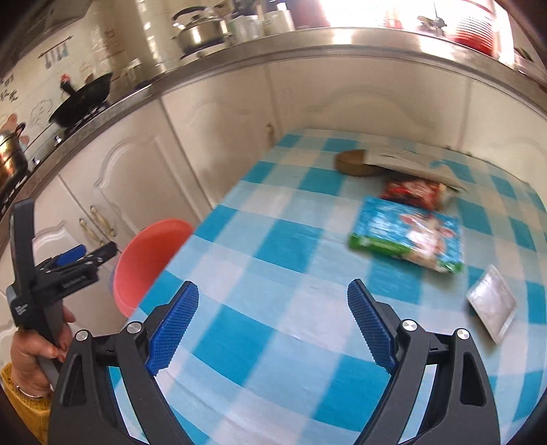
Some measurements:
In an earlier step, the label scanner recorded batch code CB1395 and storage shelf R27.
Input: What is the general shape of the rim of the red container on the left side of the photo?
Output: Rounded
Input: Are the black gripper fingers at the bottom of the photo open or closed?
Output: Open
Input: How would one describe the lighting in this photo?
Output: Bright, with light reflected on surfaces
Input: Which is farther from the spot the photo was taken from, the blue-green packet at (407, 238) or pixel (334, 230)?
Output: My answer is pixel (334, 230).
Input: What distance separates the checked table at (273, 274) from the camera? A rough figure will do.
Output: The checked table at (273, 274) sits about 19 cm away.
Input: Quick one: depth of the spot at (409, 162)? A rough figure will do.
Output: The depth is 22 cm.
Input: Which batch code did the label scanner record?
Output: The label scanner recorded batch code CB1395.
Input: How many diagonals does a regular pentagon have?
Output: A regular pentagon has five diagonals.
